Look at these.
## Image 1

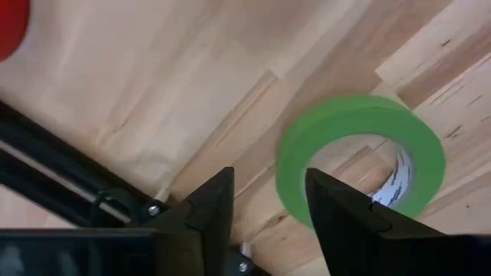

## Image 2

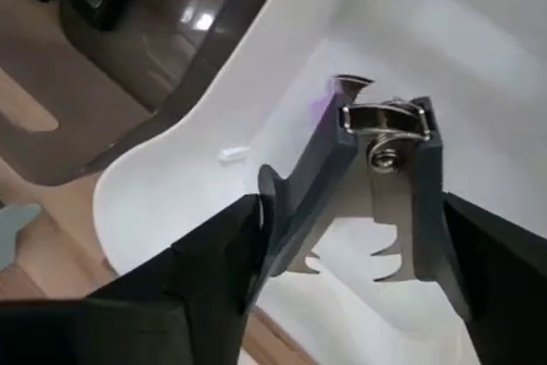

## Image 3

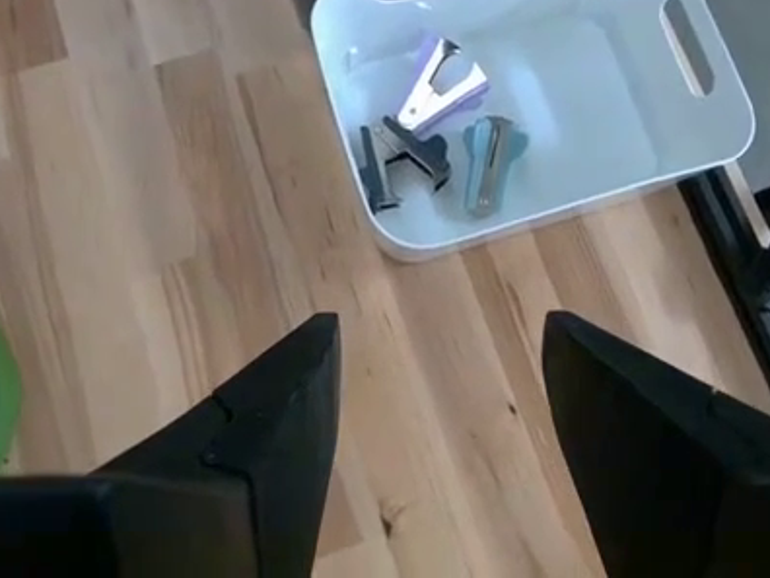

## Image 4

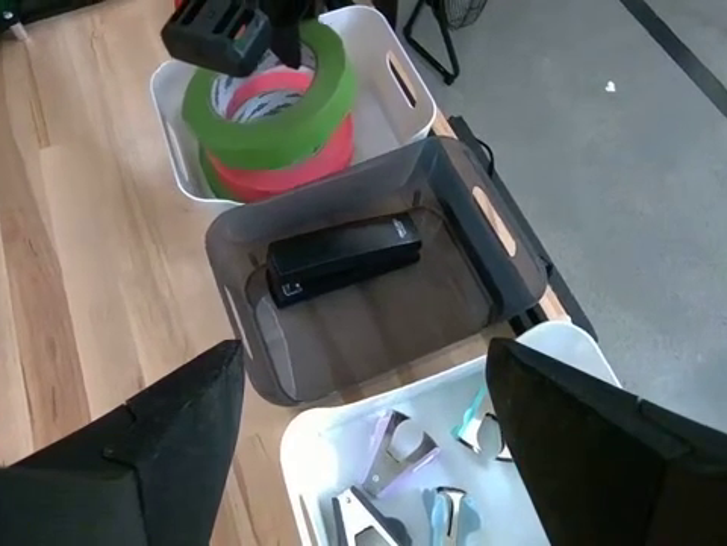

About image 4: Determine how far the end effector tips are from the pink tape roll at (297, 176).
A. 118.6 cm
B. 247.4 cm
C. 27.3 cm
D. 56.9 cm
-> C. 27.3 cm
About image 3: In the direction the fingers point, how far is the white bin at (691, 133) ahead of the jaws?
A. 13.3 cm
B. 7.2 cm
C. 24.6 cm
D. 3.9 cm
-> C. 24.6 cm
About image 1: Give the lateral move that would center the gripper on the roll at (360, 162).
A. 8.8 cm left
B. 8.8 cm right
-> B. 8.8 cm right
